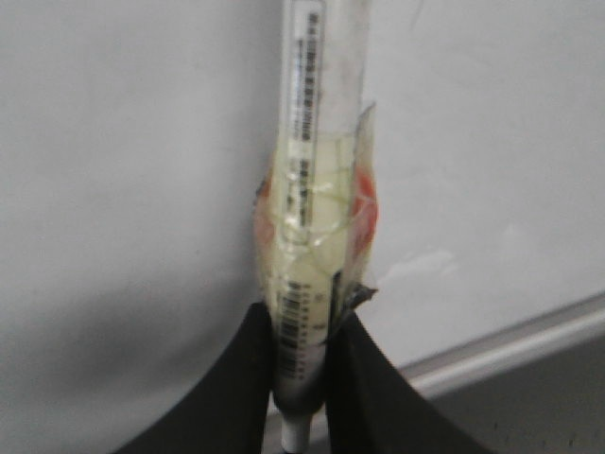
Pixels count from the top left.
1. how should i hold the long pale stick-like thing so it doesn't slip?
pinch it firmly across its narrow sides and keep it lined up between the fingertips.
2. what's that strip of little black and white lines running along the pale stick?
a barcode
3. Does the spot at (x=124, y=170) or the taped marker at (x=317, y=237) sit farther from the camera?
spot at (x=124, y=170)
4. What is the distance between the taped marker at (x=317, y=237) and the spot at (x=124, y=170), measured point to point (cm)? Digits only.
6.3
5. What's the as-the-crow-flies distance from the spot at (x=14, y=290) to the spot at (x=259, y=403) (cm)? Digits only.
9.6
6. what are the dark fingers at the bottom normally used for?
grasping and holding things
